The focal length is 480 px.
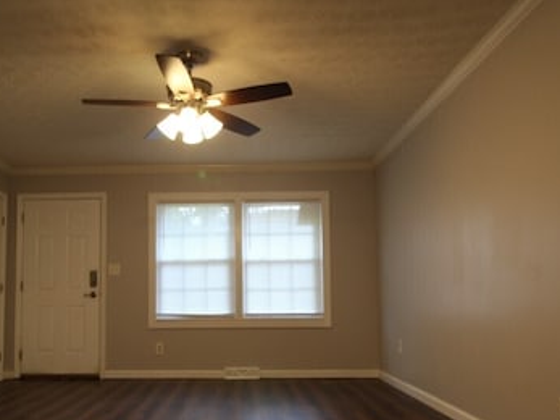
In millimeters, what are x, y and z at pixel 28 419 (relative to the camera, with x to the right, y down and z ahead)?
(-1870, 1550, 3205)

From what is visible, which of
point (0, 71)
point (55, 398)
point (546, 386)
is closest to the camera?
point (546, 386)

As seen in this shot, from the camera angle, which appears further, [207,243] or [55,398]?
[207,243]

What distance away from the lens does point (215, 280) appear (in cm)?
526

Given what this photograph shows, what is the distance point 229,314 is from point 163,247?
106 centimetres

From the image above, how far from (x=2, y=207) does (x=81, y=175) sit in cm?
94

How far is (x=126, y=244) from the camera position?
521 cm

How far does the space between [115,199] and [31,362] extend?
2.06m

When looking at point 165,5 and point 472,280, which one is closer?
point 165,5

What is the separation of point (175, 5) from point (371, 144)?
2913 mm

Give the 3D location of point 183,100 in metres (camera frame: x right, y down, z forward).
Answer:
(-0.61, -0.66, 2.96)

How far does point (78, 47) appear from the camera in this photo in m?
2.83

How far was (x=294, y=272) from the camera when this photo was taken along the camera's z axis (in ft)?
17.6

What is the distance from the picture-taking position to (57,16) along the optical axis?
2.53m

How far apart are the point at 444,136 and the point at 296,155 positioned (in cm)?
181

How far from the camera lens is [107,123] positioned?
4.02 metres

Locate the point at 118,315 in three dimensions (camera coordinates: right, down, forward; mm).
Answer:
(-1808, 1181, 5049)

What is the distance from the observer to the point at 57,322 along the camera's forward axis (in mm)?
4991

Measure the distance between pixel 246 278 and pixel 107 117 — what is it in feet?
7.61

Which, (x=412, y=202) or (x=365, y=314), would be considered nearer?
(x=412, y=202)

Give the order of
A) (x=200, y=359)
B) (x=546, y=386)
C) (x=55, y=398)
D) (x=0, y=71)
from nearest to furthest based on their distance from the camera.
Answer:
(x=546, y=386) → (x=0, y=71) → (x=55, y=398) → (x=200, y=359)

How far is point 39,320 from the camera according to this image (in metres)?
4.98

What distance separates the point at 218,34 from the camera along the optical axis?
9.19 ft
